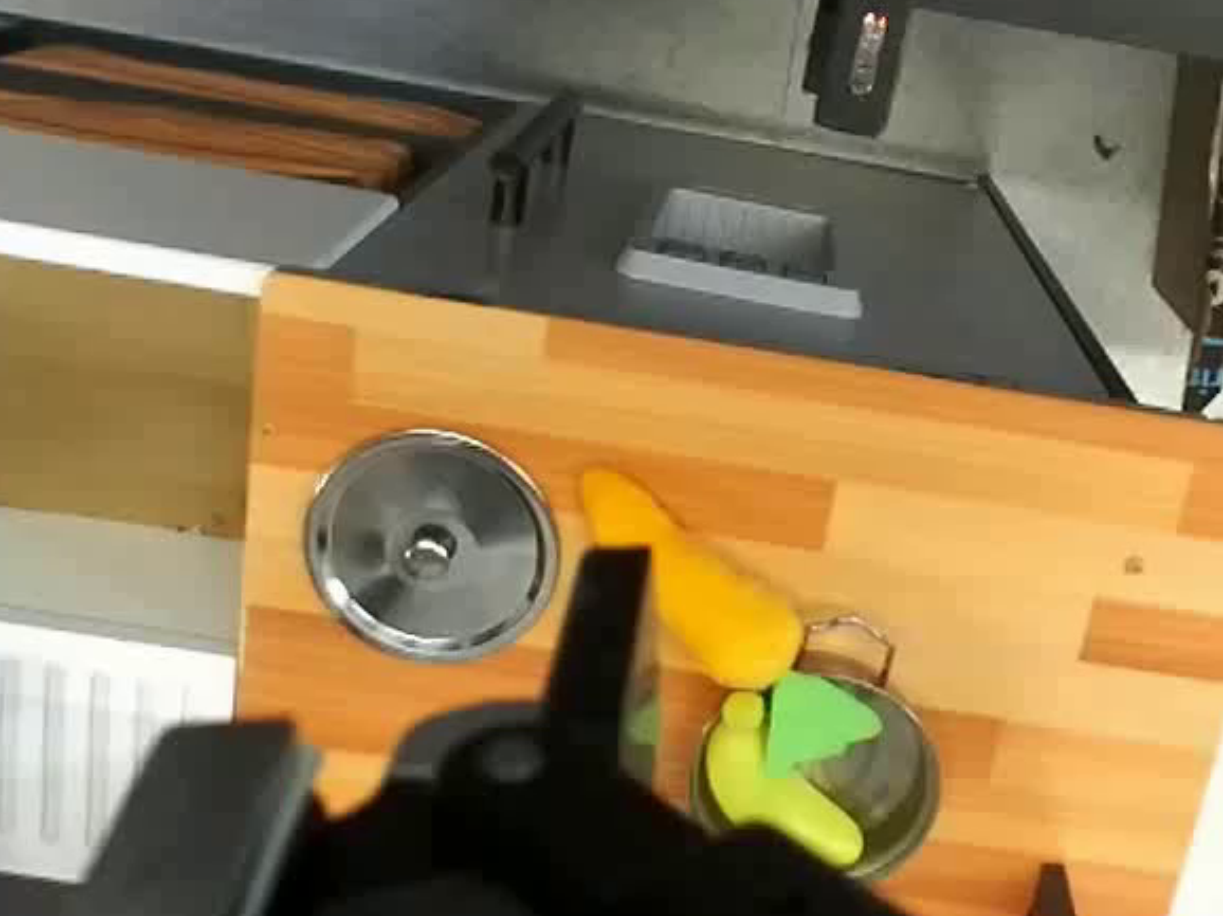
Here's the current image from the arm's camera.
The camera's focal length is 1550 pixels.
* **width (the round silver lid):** 95 mm.
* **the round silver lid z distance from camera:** 590 mm.
